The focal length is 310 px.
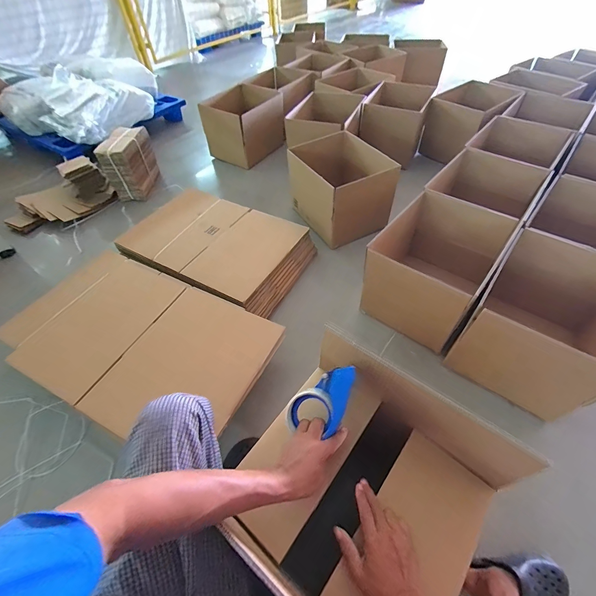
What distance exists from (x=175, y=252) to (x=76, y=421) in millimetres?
636

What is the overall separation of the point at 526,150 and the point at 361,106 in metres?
0.794

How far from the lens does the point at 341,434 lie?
525mm

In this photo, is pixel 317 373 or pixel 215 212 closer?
pixel 317 373

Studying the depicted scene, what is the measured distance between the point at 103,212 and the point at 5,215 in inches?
14.49

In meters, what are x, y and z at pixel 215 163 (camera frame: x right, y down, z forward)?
(-0.478, -0.777, 1.766)

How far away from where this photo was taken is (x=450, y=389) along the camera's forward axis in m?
0.980

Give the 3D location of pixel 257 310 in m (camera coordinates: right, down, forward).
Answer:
(-0.143, 0.046, 1.085)

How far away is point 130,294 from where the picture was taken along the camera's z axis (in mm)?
1084

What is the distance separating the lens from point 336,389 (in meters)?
0.524

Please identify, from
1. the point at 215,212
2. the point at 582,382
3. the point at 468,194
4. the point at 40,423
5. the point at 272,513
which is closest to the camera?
the point at 272,513

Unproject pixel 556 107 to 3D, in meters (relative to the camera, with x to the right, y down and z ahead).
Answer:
(1.224, -0.902, 1.445)

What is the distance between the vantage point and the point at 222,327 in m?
0.968

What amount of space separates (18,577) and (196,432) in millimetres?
261

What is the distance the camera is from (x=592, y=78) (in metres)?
1.622

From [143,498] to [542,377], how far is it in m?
0.930

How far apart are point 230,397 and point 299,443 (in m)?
0.349

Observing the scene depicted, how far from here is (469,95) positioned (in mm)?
1609

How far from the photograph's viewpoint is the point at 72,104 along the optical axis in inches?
61.56

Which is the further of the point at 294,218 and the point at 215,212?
the point at 294,218

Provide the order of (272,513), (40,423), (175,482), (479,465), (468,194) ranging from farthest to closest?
(468,194) > (40,423) > (479,465) > (272,513) > (175,482)

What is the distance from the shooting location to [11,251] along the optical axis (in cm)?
124.9
